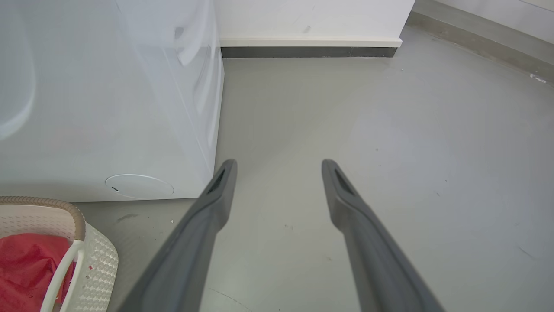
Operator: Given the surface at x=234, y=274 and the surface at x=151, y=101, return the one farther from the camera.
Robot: The surface at x=234, y=274
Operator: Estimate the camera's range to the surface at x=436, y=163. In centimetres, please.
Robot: 56.0 centimeters
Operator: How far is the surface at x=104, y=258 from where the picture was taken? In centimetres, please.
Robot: 33.0 centimeters
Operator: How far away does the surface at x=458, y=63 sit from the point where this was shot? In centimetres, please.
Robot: 85.4 centimeters
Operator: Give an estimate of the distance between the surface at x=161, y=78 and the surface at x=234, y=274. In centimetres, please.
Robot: 35.4 centimeters
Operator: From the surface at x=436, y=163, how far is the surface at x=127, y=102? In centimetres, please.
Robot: 68.6 centimeters
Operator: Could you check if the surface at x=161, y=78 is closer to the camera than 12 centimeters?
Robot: No
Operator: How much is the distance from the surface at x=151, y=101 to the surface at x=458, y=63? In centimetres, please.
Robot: 113.6 centimeters
